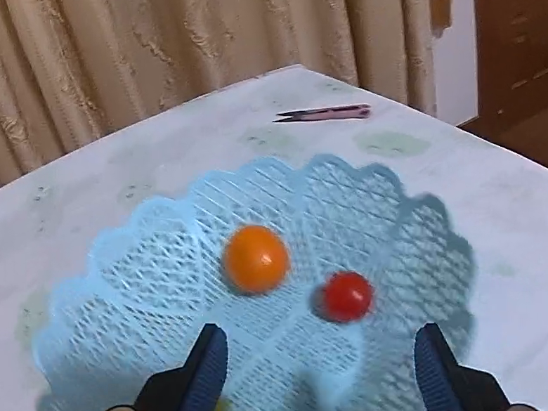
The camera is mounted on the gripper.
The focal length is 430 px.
When the red tomato at pixel column 347, row 296 is pulled away from the orange fruit at pixel column 257, row 261, which side of the red tomato at pixel column 347, row 296 goes first, right or left?
right
If the orange fruit at pixel column 257, row 261 stays put and the red tomato at pixel column 347, row 296 is nudged so they touch, which way is the red tomato at pixel column 347, row 296 nudged, left or right, as the camera sees it?
left
